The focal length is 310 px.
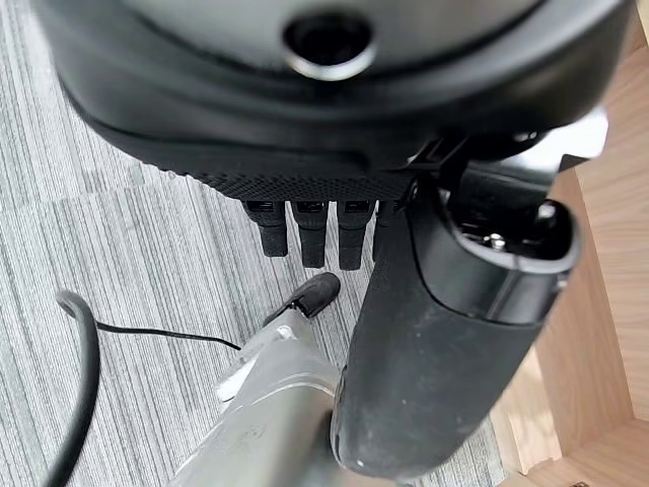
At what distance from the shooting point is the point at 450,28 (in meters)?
0.040

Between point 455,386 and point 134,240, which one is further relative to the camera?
point 134,240

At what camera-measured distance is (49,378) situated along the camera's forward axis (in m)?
0.576

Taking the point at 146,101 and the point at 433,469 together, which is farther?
the point at 433,469

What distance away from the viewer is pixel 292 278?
67.3 centimetres

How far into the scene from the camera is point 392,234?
0.214 feet

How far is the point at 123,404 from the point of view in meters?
0.598

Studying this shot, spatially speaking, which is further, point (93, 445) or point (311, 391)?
point (93, 445)

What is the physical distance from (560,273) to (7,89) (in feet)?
3.011

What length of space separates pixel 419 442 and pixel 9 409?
0.826 metres

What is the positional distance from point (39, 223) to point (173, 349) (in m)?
0.346

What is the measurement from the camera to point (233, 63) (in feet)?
0.142

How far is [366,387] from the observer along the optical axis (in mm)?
83

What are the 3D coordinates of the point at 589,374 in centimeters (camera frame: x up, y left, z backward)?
(-27.4, -57.5, -71.0)

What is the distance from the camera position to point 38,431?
1.862 feet

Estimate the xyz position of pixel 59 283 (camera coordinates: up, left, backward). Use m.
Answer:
(-0.053, 0.531, -0.585)

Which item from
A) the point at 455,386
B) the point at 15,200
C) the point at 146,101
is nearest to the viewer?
the point at 146,101

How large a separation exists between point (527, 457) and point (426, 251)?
823 mm

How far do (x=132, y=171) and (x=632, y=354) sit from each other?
1.154 metres

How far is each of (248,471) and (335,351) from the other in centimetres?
57.3

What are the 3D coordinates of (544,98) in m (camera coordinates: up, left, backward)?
(0.023, -0.030, -0.046)

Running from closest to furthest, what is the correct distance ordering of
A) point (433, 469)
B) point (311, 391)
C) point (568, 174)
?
point (433, 469)
point (311, 391)
point (568, 174)

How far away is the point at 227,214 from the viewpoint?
25.66 inches
